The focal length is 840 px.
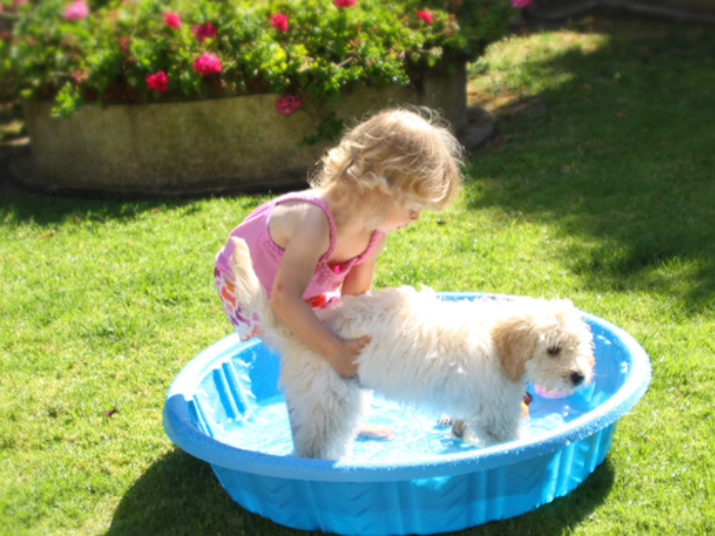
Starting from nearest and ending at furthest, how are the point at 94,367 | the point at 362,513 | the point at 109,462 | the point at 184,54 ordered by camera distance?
the point at 362,513, the point at 109,462, the point at 94,367, the point at 184,54

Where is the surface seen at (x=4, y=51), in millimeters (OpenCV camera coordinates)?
(-3169, -1948, 7599)

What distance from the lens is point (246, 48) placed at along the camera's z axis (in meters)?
6.91

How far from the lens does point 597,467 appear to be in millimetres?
3370

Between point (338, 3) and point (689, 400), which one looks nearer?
point (689, 400)

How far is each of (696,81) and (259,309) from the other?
7274mm

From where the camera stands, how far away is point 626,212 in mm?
6041

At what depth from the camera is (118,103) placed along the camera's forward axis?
710cm

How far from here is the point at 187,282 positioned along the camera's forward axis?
210 inches

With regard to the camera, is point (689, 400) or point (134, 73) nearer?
point (689, 400)

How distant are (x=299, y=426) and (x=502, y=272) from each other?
96.5 inches

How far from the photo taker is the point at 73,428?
3861 mm

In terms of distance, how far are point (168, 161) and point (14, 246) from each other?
6.07 ft

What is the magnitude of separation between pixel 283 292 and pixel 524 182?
13.4 ft

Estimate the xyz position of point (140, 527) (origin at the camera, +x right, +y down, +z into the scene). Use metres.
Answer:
(-0.81, 0.97, 3.15)

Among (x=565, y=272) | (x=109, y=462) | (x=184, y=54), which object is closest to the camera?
(x=109, y=462)

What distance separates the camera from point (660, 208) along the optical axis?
606 cm

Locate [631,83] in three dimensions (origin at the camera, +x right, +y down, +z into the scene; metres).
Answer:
(2.93, -1.98, 8.87)

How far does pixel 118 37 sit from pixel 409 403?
17.0 feet

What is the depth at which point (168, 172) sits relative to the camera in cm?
723

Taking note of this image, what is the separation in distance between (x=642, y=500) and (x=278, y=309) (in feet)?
5.07

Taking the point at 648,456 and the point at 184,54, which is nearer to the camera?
the point at 648,456

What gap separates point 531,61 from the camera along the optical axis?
31.6 feet
